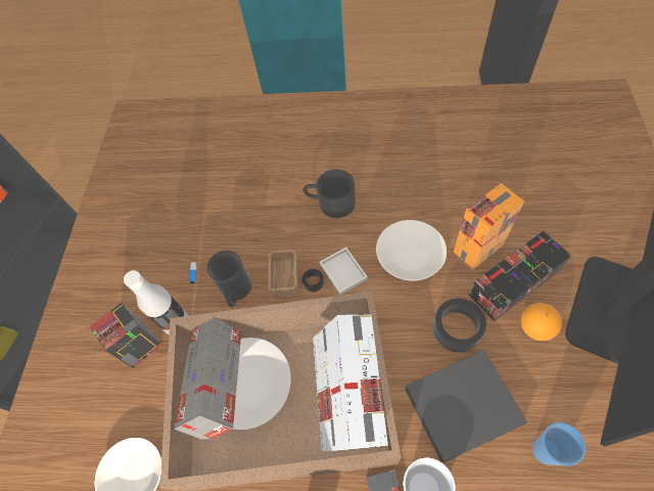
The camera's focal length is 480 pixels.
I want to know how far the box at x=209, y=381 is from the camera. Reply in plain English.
The photo places the box at x=209, y=381 at a depth of 33.0 inches.
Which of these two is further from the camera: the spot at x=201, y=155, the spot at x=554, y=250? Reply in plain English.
Of the spot at x=201, y=155 and the spot at x=554, y=250, the one with the larger depth is the spot at x=201, y=155.
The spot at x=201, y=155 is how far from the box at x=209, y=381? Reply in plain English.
The estimated distance from the spot at x=201, y=155 to the box at x=209, y=381 is 26.8 inches.
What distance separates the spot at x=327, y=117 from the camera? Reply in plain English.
The spot at x=327, y=117 sits 52.5 inches from the camera.
